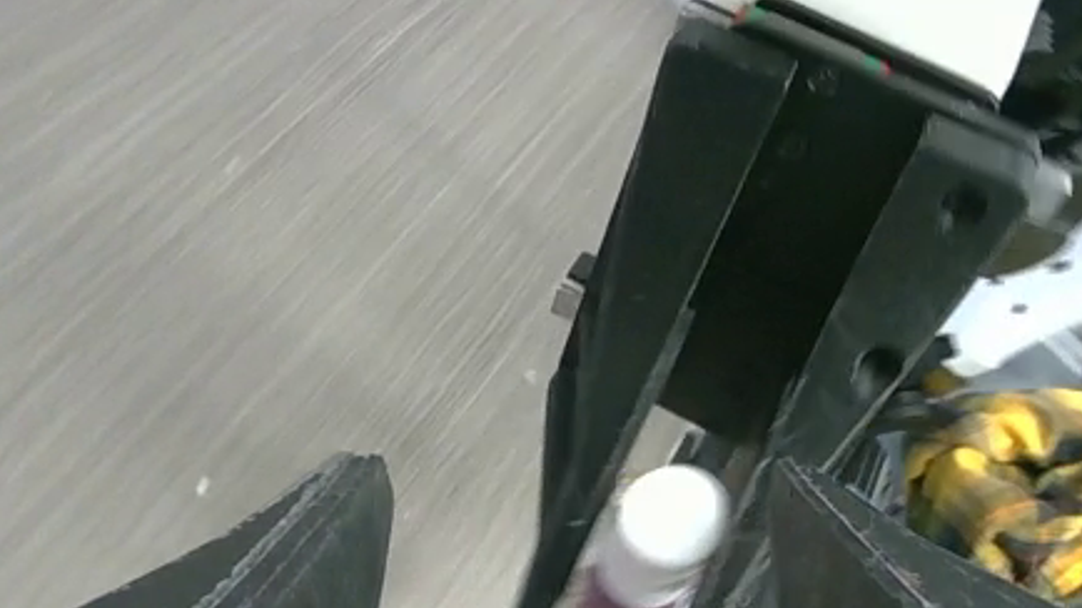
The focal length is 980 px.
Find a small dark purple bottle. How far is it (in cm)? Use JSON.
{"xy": [664, 529], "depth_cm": 14.8}
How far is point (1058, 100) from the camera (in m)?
0.263
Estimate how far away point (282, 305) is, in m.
0.493
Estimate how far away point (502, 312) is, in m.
0.559
